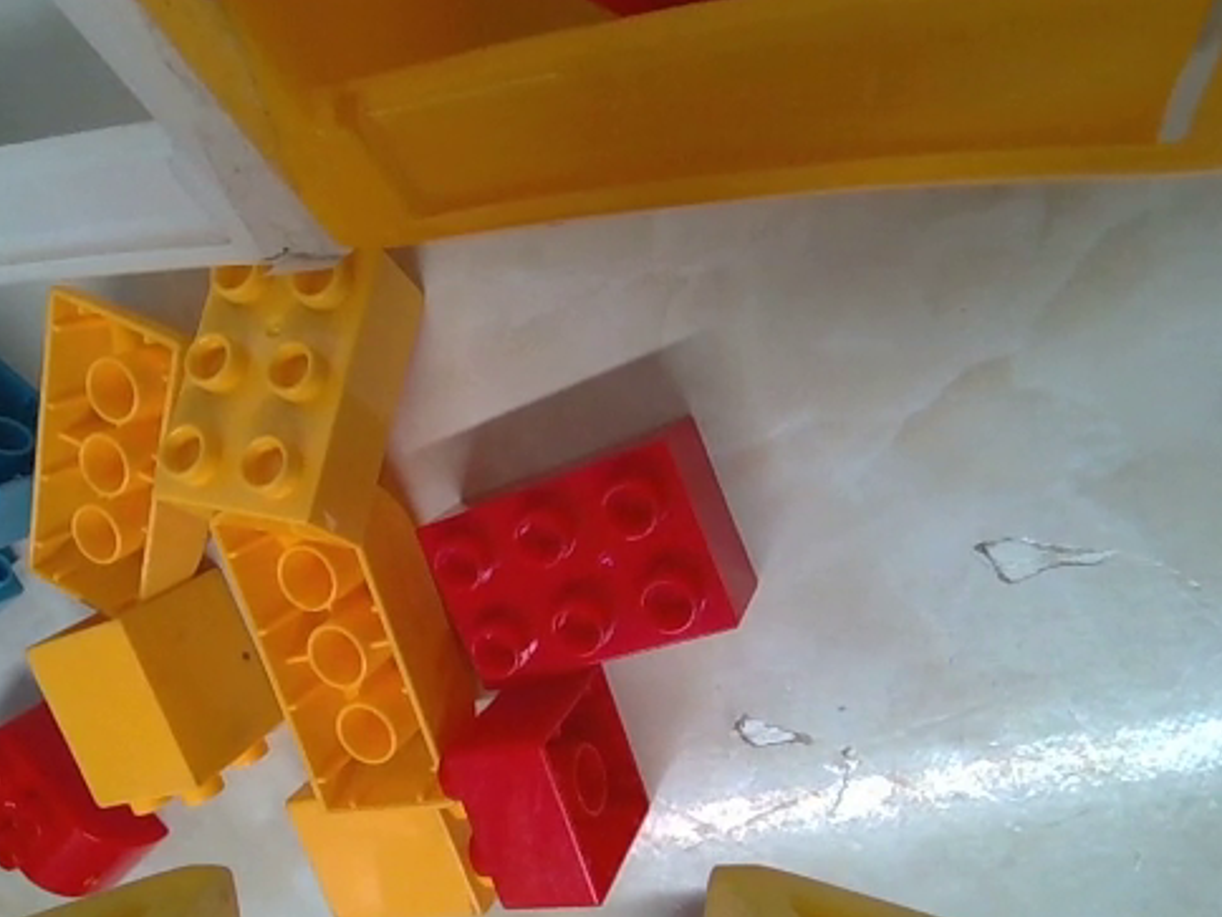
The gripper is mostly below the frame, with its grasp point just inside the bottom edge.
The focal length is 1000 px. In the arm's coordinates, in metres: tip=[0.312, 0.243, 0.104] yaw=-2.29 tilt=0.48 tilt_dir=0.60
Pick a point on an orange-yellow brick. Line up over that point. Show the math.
Orange-yellow brick: pixel (157, 693)
Where the gripper would land: (678, 626)
Error right in the picture ≈ -0.099 m
Error up in the picture ≈ -0.030 m
Picture right, in the arm's axes = (cos(yaw), sin(yaw)) = (cos(-2.29), sin(-2.29)) = (-0.659, -0.752)
Picture up, in the arm's axes = (-sin(yaw), cos(yaw)) = (0.752, -0.659)
Move = error right · picture right + error up · picture up = -0.099 · (-0.659, -0.752) + (-0.030) · (0.752, -0.659) = (0.043, 0.094) m
Target = tip + move = (0.312, 0.243) + (0.043, 0.094) = (0.355, 0.337) m
Length of the move = √(0.043² + 0.094²) = 0.103 m
Lined up to begin with (within 0.02 m)? 0.103 ≥ 0.02, so no
